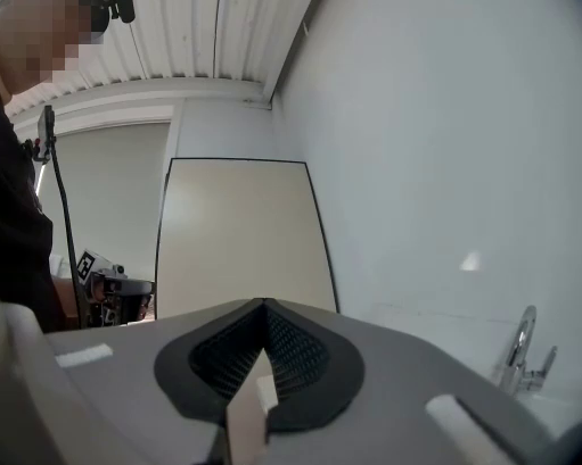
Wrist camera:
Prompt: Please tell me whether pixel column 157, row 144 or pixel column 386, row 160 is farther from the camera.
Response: pixel column 157, row 144

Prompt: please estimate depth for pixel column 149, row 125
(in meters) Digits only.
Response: 1.27

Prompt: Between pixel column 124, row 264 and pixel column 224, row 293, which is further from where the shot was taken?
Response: pixel column 124, row 264

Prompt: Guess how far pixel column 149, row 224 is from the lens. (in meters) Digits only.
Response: 1.29

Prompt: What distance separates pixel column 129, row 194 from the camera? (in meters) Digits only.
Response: 1.20

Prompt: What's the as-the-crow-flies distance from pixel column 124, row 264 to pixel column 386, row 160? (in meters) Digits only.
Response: 2.08

